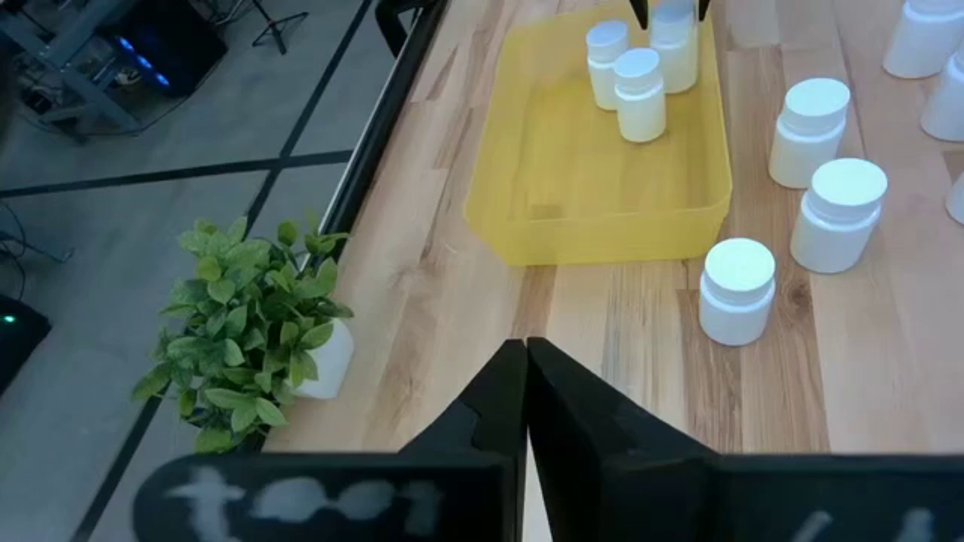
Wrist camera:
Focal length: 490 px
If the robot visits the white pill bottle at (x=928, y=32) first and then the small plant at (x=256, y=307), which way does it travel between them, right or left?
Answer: Left.
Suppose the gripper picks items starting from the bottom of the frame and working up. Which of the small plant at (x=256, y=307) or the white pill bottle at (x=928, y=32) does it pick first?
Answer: The small plant.
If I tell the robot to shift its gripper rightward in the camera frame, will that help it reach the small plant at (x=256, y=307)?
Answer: No.
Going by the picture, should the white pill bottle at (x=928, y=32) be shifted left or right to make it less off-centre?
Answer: Left.
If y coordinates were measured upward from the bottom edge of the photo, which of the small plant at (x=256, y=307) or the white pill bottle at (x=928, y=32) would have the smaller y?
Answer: The small plant.
